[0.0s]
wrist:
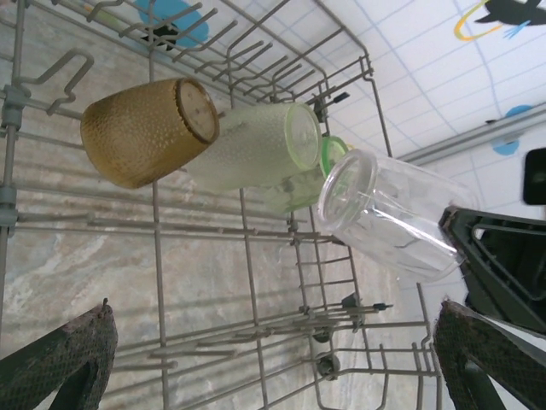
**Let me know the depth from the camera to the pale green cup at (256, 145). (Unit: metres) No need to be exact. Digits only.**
0.28

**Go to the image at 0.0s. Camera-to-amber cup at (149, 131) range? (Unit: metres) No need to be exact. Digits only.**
0.22

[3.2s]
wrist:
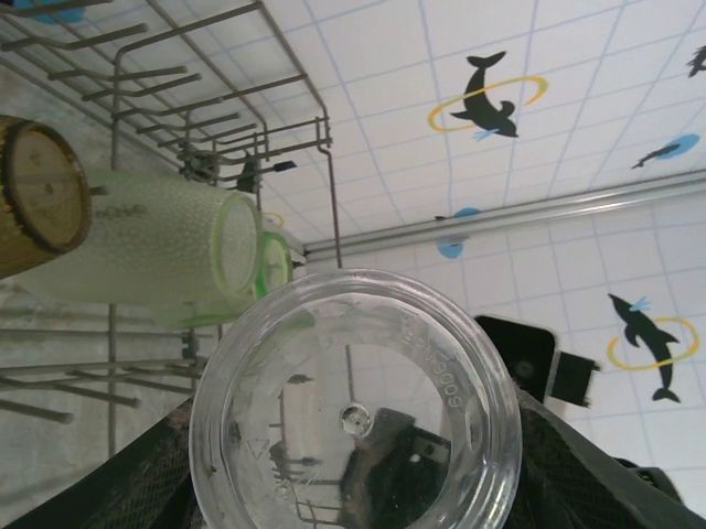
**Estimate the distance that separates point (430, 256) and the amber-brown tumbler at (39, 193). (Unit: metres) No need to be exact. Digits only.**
0.72

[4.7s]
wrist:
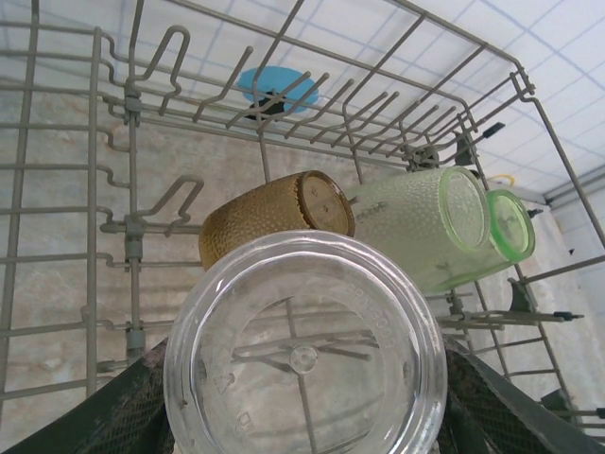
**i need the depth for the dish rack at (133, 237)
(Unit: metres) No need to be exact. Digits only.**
0.24

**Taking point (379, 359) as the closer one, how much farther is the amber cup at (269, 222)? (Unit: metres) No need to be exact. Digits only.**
0.11

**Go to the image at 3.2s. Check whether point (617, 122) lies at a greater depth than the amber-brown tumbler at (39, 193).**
Yes

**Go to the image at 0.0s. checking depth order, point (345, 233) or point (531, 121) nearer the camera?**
point (345, 233)

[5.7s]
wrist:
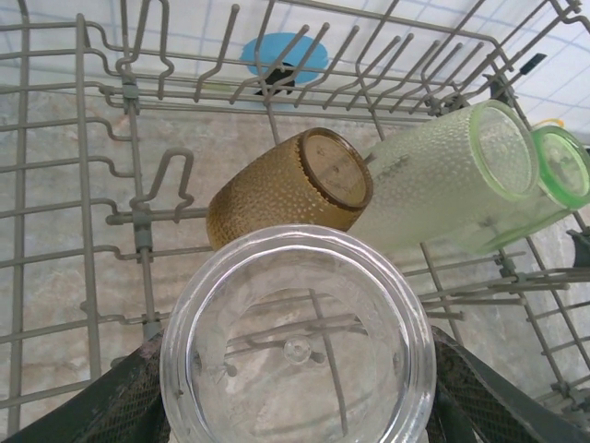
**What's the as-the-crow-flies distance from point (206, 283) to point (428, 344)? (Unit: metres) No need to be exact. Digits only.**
0.05

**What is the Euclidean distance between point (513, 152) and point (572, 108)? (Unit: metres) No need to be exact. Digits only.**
0.48

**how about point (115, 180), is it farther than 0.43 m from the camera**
No

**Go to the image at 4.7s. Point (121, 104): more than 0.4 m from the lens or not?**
No

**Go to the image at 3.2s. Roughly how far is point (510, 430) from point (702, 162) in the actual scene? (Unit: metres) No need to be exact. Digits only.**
0.82

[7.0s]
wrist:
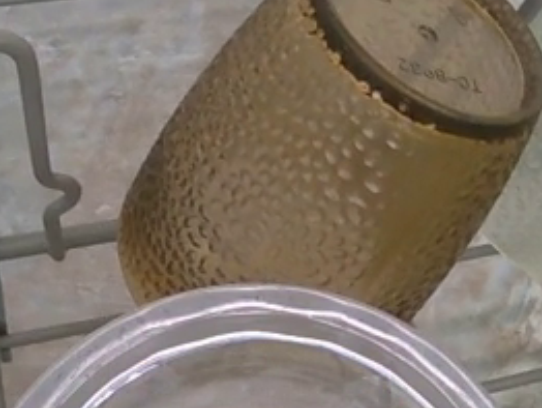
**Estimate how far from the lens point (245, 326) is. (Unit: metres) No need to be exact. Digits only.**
0.10

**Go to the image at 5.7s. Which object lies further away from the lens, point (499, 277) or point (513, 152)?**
point (499, 277)

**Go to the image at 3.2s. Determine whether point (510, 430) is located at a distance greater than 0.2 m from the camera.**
No

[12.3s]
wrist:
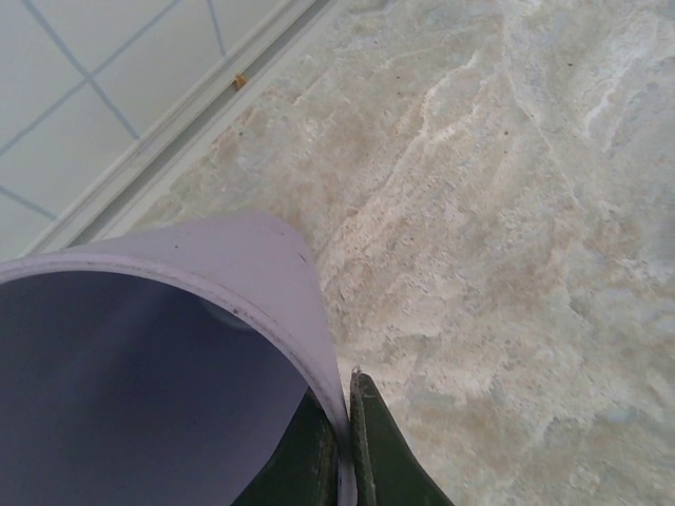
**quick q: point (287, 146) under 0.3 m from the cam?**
Yes

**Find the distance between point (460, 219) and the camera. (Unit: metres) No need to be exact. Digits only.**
0.23

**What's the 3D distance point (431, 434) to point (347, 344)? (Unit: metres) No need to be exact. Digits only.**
0.06

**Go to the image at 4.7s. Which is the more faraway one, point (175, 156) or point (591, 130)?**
point (591, 130)

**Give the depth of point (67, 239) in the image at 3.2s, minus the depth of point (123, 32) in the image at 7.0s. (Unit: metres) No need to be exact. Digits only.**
-0.14

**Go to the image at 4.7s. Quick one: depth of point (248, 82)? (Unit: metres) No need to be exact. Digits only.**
0.37

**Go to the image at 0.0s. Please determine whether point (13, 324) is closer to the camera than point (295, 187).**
Yes

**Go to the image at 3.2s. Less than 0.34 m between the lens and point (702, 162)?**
No

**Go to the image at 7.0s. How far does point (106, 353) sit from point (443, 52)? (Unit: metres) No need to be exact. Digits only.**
0.08

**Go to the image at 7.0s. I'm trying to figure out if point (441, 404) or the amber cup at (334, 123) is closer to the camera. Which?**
point (441, 404)

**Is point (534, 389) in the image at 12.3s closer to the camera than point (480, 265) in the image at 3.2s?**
Yes

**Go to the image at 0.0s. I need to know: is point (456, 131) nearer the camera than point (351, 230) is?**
No

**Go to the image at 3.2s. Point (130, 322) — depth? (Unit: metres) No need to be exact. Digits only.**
0.36

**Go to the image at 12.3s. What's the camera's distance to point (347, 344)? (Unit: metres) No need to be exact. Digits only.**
0.21

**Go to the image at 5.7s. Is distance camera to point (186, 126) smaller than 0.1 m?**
No

